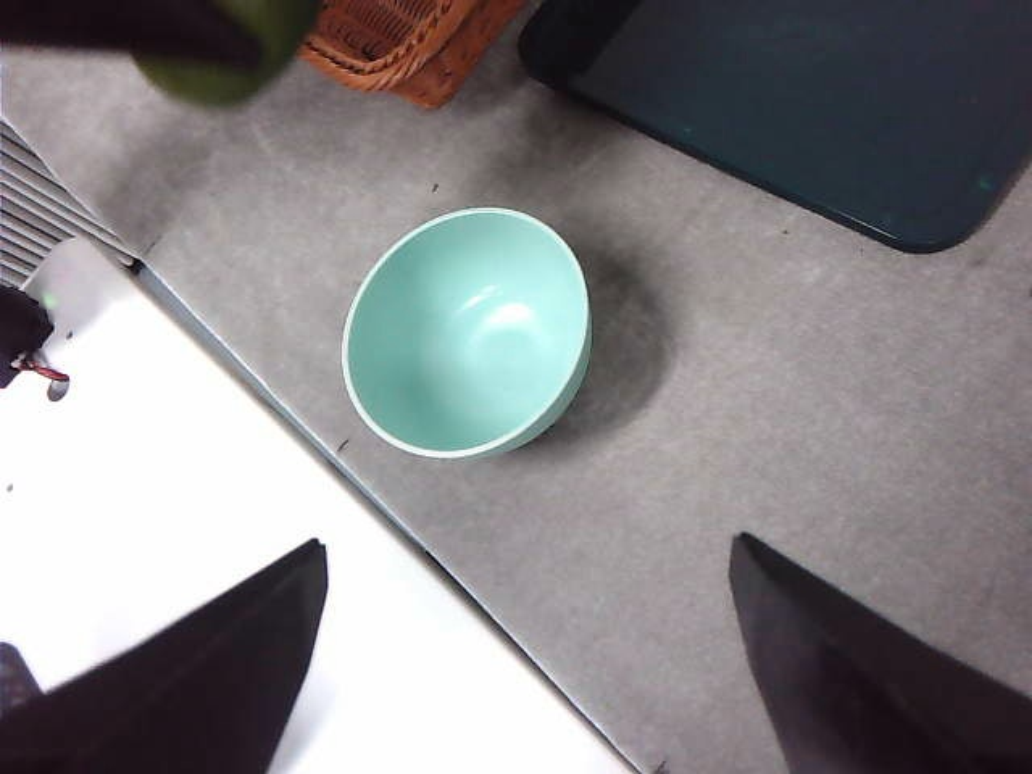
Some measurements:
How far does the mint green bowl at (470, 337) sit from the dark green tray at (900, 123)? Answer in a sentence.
A straight line from the dark green tray at (900, 123) to the mint green bowl at (470, 337) would be 22.9 cm long.

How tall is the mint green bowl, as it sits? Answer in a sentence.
As it sits, the mint green bowl is 5.6 cm tall.

